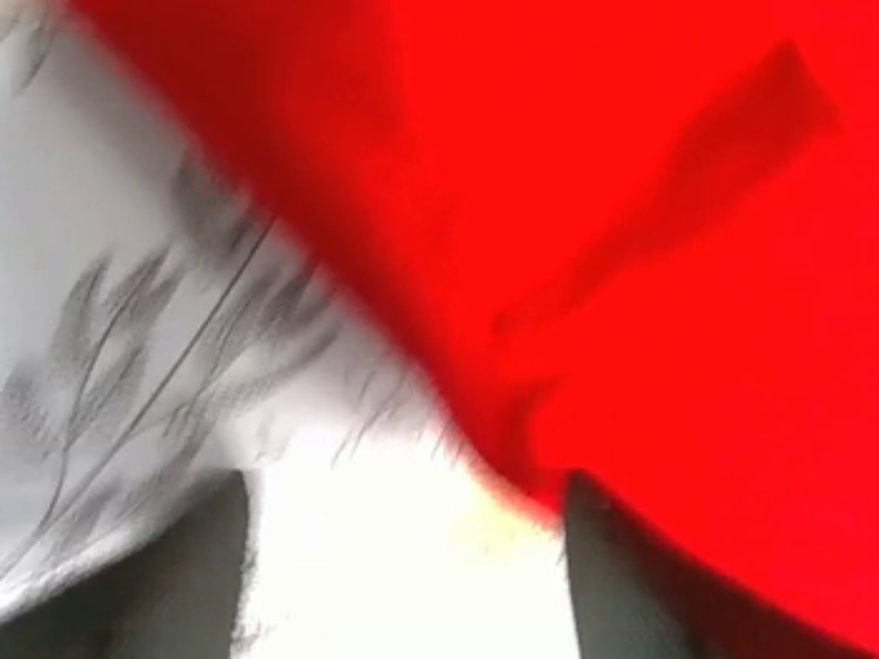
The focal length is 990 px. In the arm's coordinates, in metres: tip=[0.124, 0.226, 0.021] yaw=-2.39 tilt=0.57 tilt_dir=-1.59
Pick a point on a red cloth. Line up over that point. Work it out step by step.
Red cloth: at (742, 101)
Spot straight below the gripper: (374, 451)
Gap right in the image ≈ 0.061 m
Gap up in the image ≈ 0.052 m
Image right, in the arm's axes = (cos(yaw), sin(yaw)) = (cos(-2.39), sin(-2.39)) = (-0.731, -0.683)
Image up, in the arm's axes = (-sin(yaw), cos(yaw)) = (0.683, -0.731)
Move = gap right * image right + gap up * image up = 0.061 * (-0.731, -0.683) + 0.052 * (0.683, -0.731) = (-0.009, -0.080) m
New position = tip + move = (0.124, 0.226) + (-0.009, -0.080) = (0.115, 0.146) m
Distance to move = sqrt((-0.009)^2 + (-0.080)^2) = 0.081 m
Lined up to begin with (within 0.02 m)? 0.081 >= 0.02, so no
